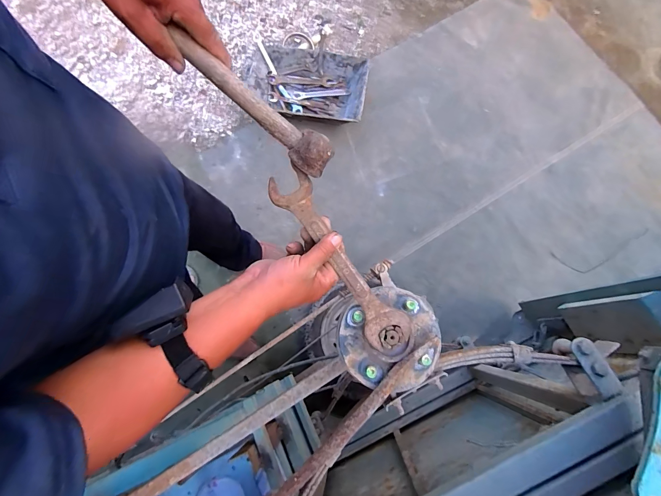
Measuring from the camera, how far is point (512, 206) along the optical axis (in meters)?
1.272

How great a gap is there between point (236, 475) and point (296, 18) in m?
1.749

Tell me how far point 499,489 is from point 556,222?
3.640 feet

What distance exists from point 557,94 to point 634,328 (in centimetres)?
111.1

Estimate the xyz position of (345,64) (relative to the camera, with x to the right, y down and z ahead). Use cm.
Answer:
(6.5, -77.7, 132.4)

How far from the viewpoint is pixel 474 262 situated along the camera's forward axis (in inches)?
49.23

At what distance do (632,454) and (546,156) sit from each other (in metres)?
1.201

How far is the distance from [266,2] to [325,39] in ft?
1.151

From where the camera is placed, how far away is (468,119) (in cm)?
135.2

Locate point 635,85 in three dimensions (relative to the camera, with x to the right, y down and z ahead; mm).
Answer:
(1294, -689, 1326)

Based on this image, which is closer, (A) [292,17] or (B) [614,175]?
(B) [614,175]

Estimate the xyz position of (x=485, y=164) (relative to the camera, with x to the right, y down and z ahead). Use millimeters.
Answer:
(657, -351, 1321)

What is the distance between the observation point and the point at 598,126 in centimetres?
131.2

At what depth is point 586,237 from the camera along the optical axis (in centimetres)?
125.2

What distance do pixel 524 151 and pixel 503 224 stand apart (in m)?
0.336

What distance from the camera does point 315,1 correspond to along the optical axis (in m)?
1.483

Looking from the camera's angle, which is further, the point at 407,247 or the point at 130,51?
the point at 130,51

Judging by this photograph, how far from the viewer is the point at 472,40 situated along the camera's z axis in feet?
4.581

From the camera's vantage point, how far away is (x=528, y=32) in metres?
1.389

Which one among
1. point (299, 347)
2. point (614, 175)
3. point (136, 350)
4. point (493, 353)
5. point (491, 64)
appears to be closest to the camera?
point (136, 350)

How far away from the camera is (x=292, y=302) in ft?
1.151

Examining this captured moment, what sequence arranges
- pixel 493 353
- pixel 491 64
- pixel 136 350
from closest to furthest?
1. pixel 136 350
2. pixel 493 353
3. pixel 491 64
